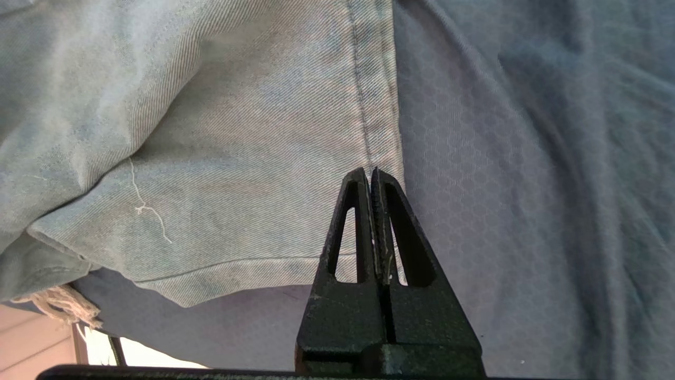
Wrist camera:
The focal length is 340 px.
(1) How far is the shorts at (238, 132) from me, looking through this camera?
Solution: about 8.5 inches
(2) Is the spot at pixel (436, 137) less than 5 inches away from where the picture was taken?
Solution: no
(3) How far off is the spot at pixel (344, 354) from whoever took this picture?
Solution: about 2.7 inches
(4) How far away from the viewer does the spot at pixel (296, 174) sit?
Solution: about 8.4 inches
